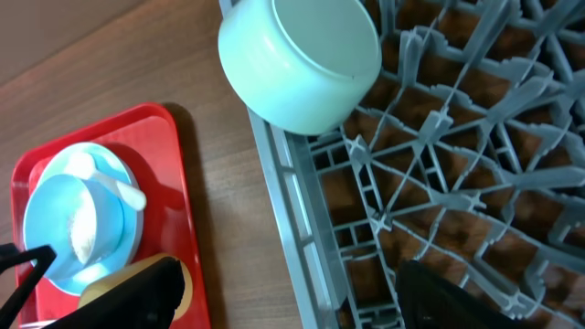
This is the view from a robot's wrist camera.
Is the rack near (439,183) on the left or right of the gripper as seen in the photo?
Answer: right
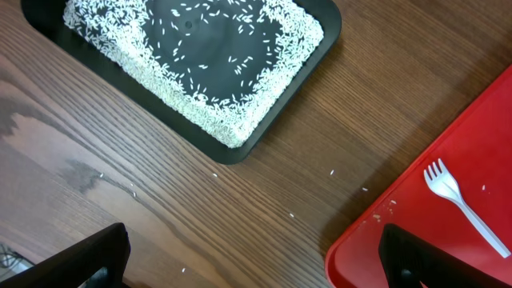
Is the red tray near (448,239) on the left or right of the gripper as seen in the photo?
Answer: right
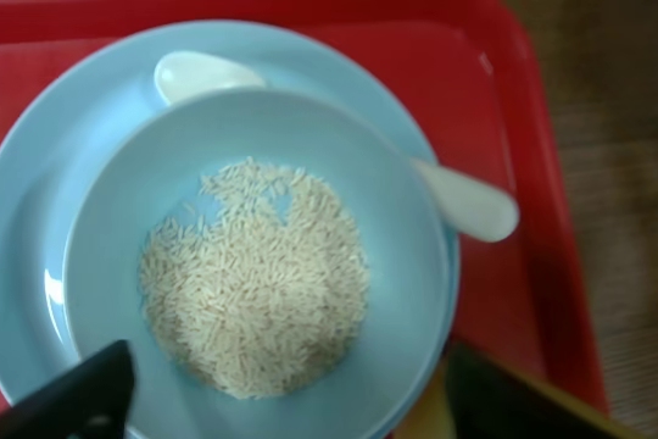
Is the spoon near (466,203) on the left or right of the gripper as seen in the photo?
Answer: right
